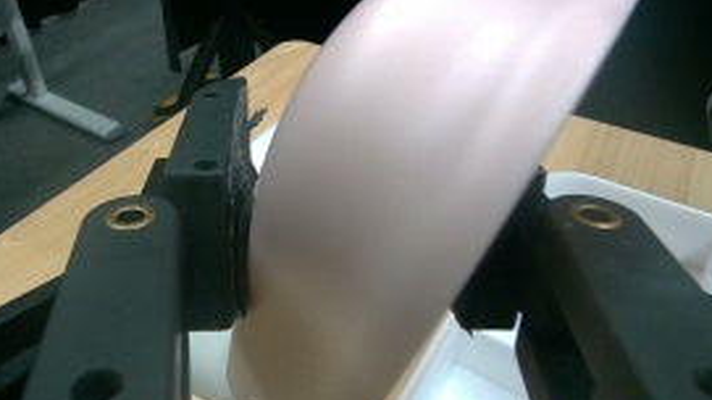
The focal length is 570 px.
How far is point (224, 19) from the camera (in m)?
1.494
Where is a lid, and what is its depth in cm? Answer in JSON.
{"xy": [442, 130], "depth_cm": 6.9}
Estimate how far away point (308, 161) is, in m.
0.078
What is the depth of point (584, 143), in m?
0.485
